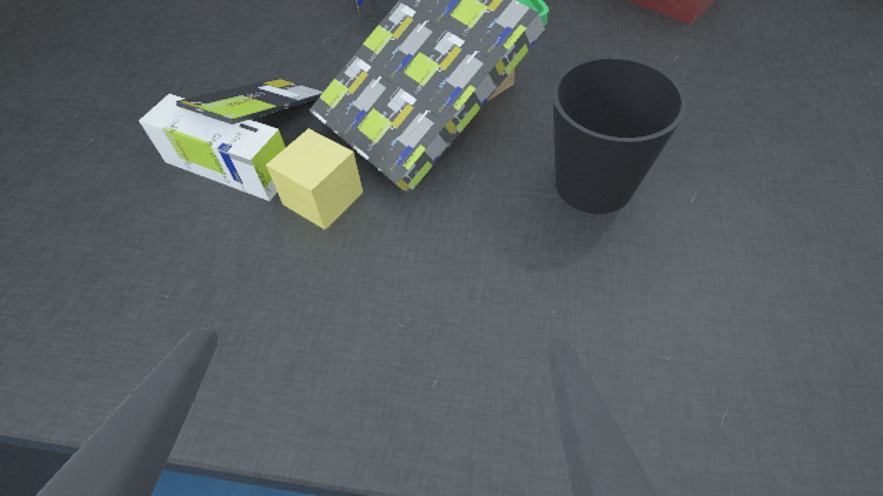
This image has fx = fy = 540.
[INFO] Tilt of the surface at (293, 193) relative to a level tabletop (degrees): 90
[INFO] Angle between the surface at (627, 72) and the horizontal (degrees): 81
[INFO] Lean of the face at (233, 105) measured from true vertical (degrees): 63
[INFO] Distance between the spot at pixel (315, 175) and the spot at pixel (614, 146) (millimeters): 185
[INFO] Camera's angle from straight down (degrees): 35
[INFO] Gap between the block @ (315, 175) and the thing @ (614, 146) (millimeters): 132
